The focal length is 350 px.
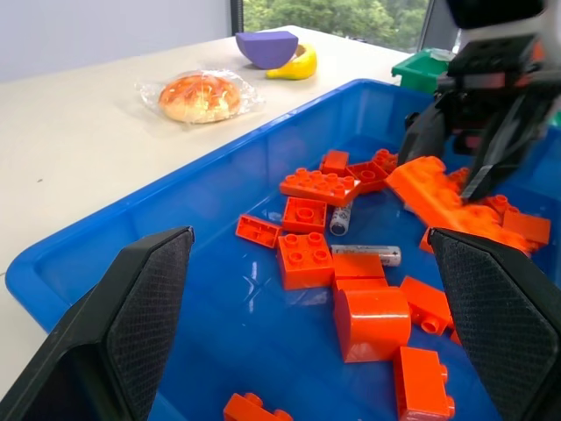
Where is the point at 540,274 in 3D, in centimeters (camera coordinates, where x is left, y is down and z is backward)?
(-5.2, 1.3, -6.9)

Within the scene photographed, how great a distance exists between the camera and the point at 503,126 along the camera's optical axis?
0.162 meters

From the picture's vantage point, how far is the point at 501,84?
0.174 meters

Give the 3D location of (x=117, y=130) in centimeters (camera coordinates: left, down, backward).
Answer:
(18.7, -9.4, -38.9)

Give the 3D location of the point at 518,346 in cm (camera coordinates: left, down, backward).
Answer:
(-4.4, 2.5, -6.4)

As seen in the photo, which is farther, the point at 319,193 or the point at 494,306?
the point at 319,193

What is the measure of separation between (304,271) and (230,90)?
11.12 inches

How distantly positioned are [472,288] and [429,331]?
0.127 meters

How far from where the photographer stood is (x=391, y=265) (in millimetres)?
232

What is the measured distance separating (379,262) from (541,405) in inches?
6.24

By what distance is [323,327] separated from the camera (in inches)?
7.81

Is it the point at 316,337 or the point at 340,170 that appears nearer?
the point at 316,337

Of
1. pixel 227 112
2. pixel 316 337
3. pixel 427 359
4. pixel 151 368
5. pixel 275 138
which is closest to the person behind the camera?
pixel 151 368

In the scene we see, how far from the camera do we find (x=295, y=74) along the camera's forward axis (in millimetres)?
536

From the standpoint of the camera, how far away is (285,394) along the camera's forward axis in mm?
170

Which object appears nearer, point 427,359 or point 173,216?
point 427,359

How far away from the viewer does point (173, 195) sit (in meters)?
0.206

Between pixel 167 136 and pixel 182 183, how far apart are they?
0.644ft

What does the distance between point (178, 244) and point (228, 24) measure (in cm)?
94.3

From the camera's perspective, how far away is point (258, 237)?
247 millimetres

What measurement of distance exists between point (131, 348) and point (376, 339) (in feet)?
0.447

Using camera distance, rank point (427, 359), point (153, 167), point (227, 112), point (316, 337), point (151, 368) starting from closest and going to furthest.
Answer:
point (151, 368)
point (427, 359)
point (316, 337)
point (153, 167)
point (227, 112)

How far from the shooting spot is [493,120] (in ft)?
0.560
